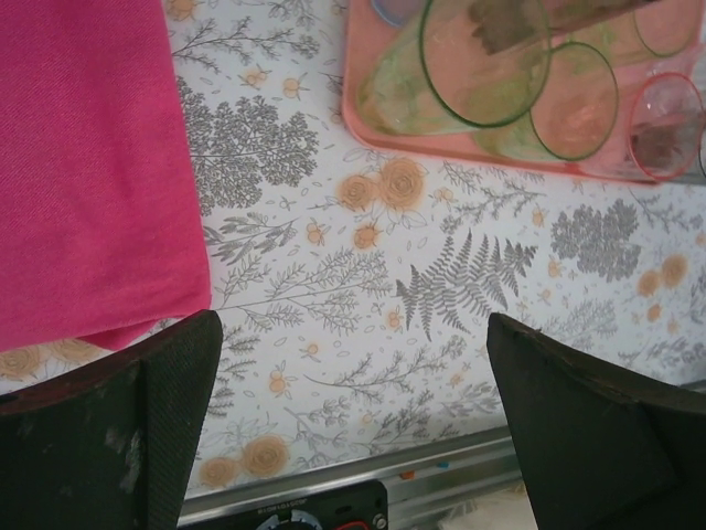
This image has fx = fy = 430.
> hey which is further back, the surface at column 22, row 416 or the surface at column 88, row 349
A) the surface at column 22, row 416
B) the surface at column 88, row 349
B) the surface at column 88, row 349
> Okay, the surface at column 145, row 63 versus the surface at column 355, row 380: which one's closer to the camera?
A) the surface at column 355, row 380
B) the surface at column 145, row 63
B) the surface at column 145, row 63
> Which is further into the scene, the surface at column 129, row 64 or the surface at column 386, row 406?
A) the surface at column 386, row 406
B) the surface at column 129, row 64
A) the surface at column 386, row 406
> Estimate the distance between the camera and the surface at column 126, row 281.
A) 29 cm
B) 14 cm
A) 29 cm
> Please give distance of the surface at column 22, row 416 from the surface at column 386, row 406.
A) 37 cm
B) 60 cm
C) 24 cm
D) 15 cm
A) 37 cm
